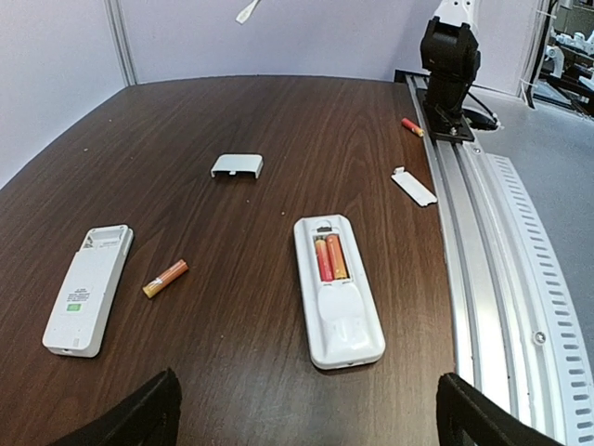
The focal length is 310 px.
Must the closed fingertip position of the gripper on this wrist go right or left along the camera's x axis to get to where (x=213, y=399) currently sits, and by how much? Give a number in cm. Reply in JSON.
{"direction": "left", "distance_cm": 6.2}

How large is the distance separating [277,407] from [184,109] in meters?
0.512

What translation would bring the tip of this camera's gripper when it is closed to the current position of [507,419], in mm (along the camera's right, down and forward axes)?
(50, -5, -35)

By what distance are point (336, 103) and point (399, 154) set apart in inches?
7.01

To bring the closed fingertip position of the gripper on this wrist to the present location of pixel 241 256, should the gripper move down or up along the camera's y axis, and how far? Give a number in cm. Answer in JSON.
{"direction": "up", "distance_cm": 3.2}

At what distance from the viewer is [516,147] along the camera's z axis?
1.293 ft

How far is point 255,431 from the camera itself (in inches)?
6.46

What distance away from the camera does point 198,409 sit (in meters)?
0.173

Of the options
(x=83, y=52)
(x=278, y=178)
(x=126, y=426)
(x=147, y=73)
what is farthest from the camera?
(x=147, y=73)

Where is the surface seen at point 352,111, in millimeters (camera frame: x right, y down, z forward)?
(74, -190, 467)

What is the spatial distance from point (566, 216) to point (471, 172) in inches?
5.36

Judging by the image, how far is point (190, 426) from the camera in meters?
0.164

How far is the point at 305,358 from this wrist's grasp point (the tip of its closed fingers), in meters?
0.111

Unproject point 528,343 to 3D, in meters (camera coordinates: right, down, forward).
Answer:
(0.173, 0.086, 0.190)

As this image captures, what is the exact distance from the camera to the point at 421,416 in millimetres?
165

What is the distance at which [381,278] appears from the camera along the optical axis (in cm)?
24.5

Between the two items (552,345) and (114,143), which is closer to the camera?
(552,345)

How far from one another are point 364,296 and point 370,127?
29.5 cm

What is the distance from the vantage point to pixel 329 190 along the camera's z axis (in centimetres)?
32.5

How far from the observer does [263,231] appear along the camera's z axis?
0.285m

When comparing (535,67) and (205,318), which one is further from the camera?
(535,67)

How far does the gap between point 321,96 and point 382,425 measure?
19.78 inches

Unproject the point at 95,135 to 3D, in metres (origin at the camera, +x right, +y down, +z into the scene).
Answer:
(-0.393, -0.180, 0.474)

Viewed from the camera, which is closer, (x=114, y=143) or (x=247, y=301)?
(x=247, y=301)

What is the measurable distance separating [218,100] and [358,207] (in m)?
0.373

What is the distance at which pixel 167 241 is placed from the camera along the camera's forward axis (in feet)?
0.915

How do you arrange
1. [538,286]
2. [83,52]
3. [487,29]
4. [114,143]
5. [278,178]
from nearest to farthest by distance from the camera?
[538,286], [278,178], [114,143], [487,29], [83,52]
